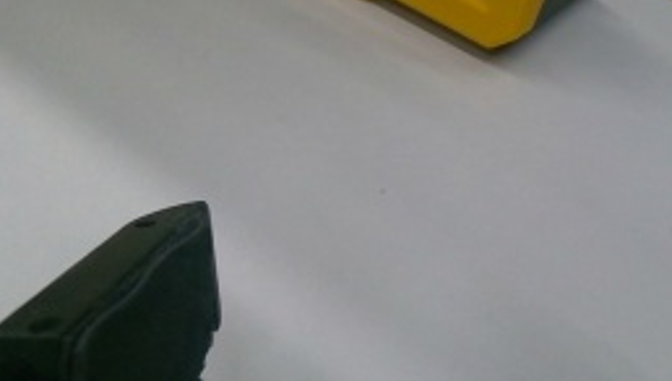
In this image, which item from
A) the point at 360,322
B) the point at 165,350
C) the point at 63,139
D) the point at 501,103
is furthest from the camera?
the point at 501,103

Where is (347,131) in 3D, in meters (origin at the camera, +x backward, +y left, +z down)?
(-0.198, -0.005, -0.020)

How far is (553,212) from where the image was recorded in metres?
0.184

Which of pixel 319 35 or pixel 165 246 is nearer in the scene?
pixel 165 246

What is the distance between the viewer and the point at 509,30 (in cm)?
22.9

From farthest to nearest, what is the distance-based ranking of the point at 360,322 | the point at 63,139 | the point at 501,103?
1. the point at 501,103
2. the point at 63,139
3. the point at 360,322

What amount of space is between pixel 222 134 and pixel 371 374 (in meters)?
0.092

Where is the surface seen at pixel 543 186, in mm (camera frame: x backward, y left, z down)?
(-193, -74, -1)

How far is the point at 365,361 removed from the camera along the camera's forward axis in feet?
0.451

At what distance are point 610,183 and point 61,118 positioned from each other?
18.6 centimetres

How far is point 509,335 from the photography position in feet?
0.484

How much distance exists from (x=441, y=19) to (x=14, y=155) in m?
0.169

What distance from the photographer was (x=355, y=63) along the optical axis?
0.754 ft

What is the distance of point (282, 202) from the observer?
0.170 m

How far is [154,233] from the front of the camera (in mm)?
86

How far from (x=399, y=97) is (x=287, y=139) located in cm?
5.2

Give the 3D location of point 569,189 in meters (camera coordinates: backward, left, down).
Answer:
(-0.195, -0.084, 0.000)

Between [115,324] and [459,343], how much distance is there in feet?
0.318

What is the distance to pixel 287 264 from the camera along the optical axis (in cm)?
15.5

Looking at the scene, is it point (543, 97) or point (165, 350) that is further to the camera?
point (543, 97)

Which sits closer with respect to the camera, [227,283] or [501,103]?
[227,283]

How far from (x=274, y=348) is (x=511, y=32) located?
0.164 meters

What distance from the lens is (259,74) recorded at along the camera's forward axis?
0.214m
